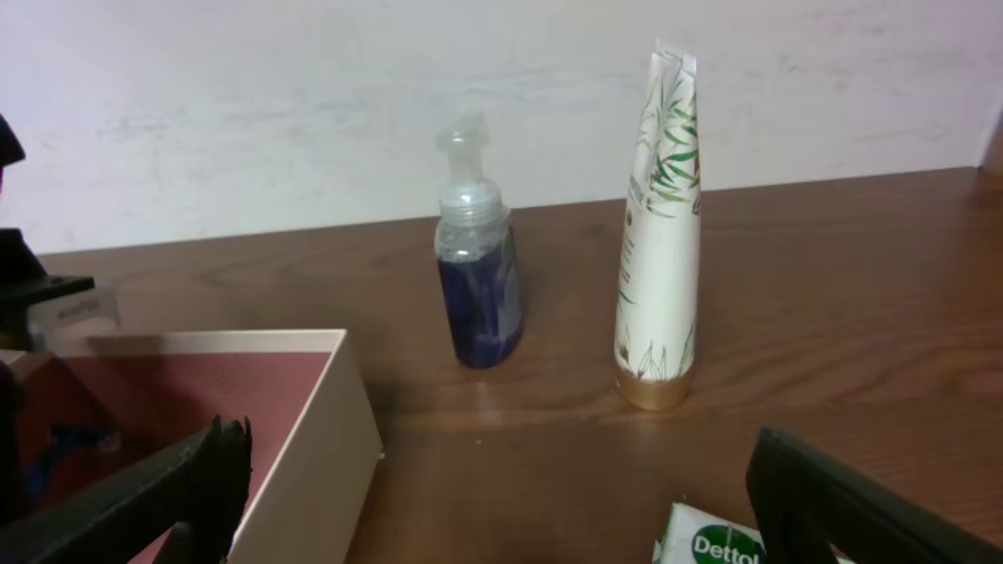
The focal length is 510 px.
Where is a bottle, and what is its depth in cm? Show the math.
Pixel: (475, 245)
Edges: (434, 247), (512, 236)
Span in the image = √((512 - 434)² + (247 - 236)²) = 79 px
Physical span ≈ 5.4 cm
Depth = focal length · physical span / span in the image = 510 · 5.4 / 79 = 34.9 cm
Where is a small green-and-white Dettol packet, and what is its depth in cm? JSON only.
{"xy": [706, 539], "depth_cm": 21.6}
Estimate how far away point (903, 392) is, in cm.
31.2
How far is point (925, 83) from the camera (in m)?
0.529
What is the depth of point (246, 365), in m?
0.272
